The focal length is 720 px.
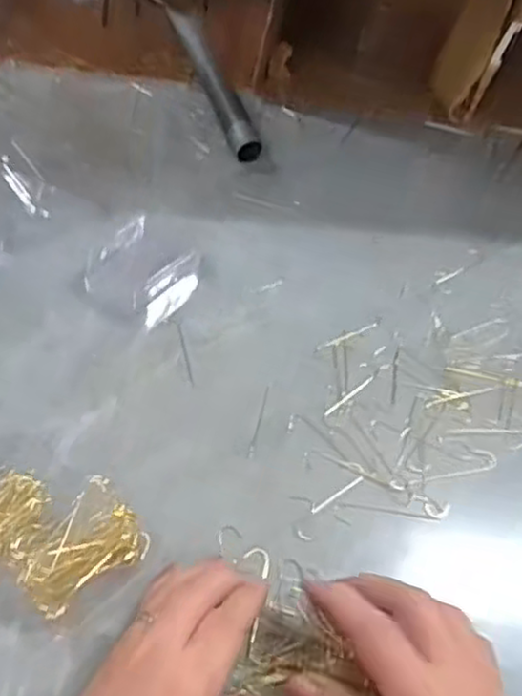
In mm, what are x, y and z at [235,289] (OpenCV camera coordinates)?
(-21, -41, 528)

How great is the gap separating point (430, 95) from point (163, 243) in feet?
1.137

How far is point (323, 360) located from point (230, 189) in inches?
7.57

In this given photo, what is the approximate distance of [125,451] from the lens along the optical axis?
43.1 cm

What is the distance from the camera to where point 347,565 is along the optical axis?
40.2cm

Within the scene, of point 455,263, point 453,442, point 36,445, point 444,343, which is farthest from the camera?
point 455,263

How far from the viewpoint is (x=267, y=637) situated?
0.362 m

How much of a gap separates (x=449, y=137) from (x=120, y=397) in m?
0.419

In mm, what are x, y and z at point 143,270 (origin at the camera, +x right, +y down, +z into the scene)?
(-88, -56, 527)

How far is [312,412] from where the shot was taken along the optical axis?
469mm

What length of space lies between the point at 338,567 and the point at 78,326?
23.3cm

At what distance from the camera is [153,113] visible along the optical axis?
67.7cm

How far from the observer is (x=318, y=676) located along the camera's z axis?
326mm

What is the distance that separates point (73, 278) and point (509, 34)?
0.432 m

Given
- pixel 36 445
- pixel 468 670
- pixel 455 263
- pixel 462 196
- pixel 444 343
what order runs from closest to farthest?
pixel 468 670
pixel 36 445
pixel 444 343
pixel 455 263
pixel 462 196

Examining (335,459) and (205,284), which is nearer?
(335,459)

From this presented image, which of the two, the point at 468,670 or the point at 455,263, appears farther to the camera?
the point at 455,263

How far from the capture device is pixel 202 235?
56.6 cm

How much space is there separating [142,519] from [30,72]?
1.683ft

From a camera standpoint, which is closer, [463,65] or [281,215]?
[281,215]

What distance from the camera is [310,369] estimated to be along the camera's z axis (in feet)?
1.615

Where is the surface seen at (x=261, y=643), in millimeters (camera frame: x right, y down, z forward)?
(-1, 150, 359)

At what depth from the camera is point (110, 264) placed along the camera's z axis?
0.525 meters
